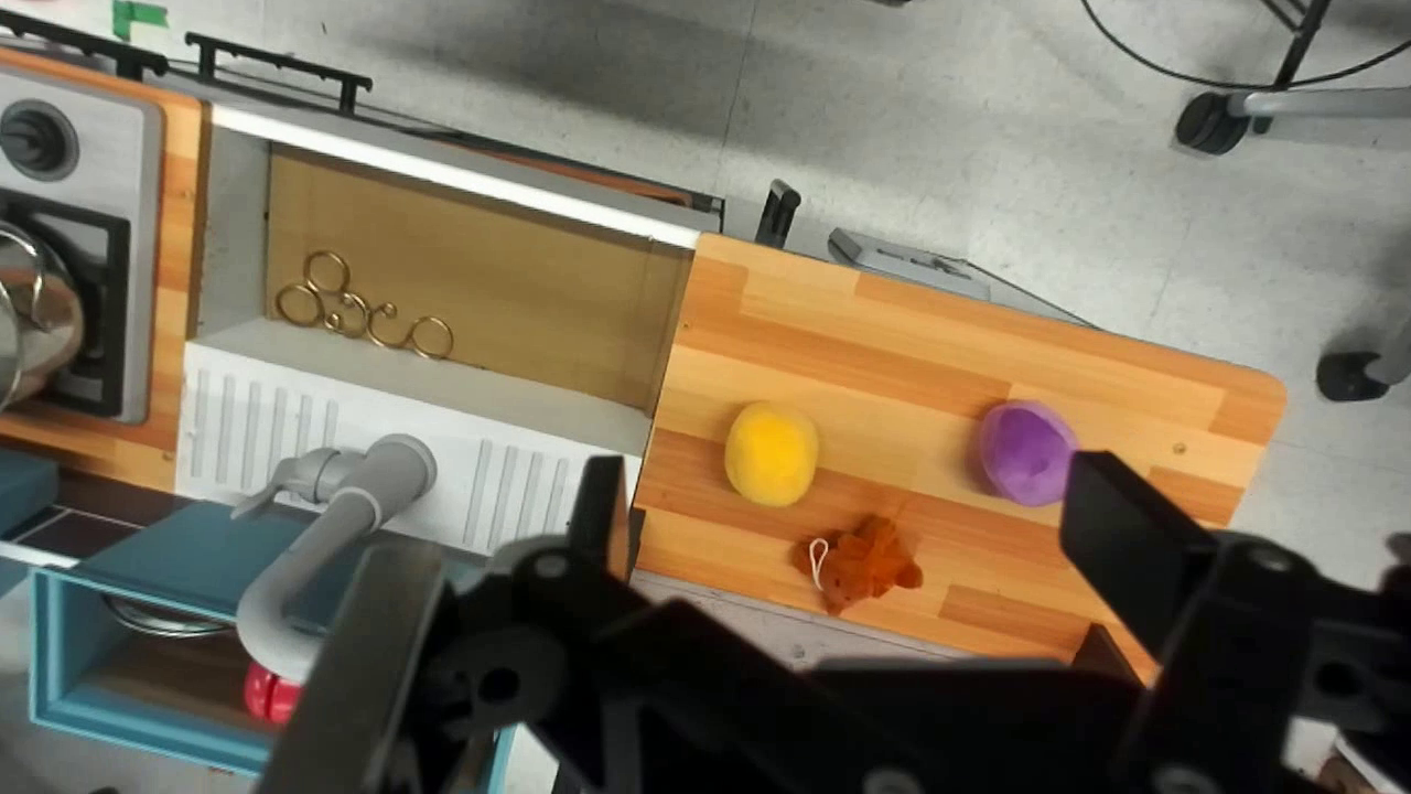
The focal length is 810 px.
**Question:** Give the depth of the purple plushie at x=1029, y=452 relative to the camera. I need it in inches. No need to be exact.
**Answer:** About 19 in.

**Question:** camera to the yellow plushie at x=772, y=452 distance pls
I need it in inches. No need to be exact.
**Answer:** About 20 in.

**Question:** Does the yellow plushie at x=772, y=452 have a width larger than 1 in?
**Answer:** Yes.

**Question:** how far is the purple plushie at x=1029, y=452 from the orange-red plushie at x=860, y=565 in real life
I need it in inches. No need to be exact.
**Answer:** About 5 in.

